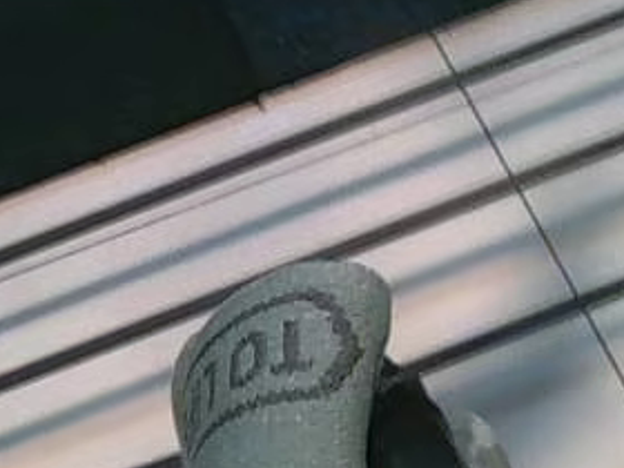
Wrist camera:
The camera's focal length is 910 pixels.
How much distance separates the camera from the surface at <159, 166> (centimetres)? A rough figure will do. Digits only.
83
How much distance separates the camera from the surface at <246, 45> (centimetres)? A rough figure will do. Digits only.
87
How much distance separates the camera from the surface at <393, 45> (centimetres)? A rough figure will do. Digits only.
86
How much distance separates the camera from the surface at <587, 125> (centimetres)? A rough figure will do. Digits only.
82
How much distance separates the camera from the surface at <567, 388> (centimetres)? A rough figure will do. Digits only.
72
How much distance separates the camera from the surface at <179, 188> (centimetres)? A rough figure will do. Digits only.
82
